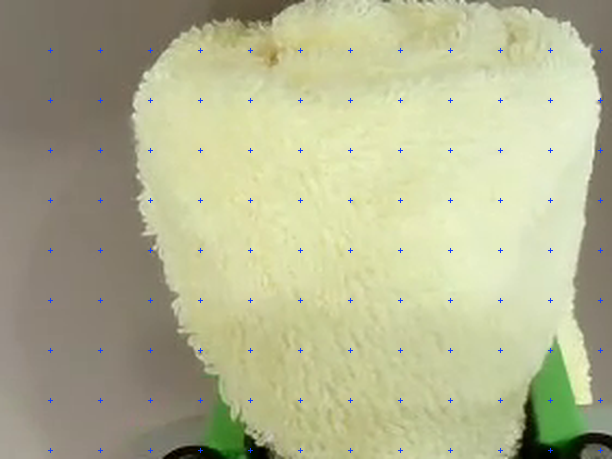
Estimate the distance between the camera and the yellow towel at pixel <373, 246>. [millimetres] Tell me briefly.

97 mm, roughly.

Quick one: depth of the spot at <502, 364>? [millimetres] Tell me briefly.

The depth is 109 mm.

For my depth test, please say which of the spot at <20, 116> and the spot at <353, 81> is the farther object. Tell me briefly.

Probably the spot at <20, 116>.

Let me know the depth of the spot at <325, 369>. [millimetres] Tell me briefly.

About 107 mm from the camera.

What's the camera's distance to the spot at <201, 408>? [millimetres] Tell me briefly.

Its depth is about 190 mm.

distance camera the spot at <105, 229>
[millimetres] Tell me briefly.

The spot at <105, 229> sits about 164 mm away.

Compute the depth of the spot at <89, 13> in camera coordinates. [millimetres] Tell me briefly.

Approximately 145 mm.

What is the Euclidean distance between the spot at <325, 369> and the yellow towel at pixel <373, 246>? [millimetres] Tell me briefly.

That's roughly 21 mm.

